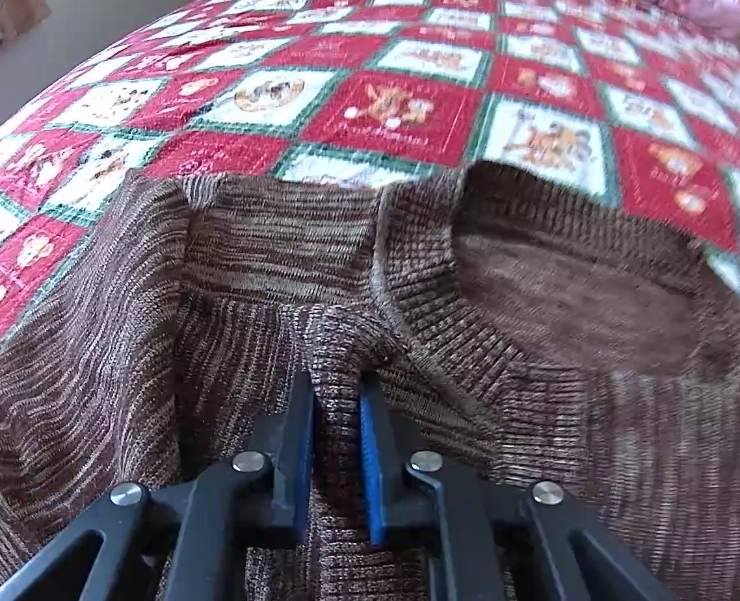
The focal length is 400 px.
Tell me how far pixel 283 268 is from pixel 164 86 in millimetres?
278

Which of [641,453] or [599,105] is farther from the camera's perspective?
[599,105]

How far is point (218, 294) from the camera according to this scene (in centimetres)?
14.6

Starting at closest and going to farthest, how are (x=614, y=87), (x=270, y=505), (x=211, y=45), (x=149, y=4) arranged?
(x=270, y=505) < (x=614, y=87) < (x=211, y=45) < (x=149, y=4)

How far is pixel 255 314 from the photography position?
142 millimetres

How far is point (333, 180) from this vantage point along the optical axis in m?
0.18

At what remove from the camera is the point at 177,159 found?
21.2 centimetres

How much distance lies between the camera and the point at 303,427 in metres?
0.09

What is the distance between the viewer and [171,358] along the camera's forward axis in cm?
12.1

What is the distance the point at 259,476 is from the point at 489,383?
3.04 inches

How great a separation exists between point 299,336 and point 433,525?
0.281 feet

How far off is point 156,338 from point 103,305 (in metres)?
0.04

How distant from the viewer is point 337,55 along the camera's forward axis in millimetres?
277

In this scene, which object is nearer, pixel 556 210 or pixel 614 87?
pixel 556 210

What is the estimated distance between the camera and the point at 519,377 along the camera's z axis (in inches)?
4.77

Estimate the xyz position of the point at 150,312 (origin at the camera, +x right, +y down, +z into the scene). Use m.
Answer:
(-0.076, 0.005, 0.125)

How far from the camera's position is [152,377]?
0.11m

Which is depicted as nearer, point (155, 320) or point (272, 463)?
point (272, 463)

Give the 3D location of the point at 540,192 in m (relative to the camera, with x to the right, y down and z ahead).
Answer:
(0.074, -0.045, 0.158)

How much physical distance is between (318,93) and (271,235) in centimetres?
13.2

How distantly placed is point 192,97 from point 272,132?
11.3 cm

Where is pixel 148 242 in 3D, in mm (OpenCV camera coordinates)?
(-88, -23, 141)

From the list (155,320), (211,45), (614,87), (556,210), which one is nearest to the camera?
(155,320)
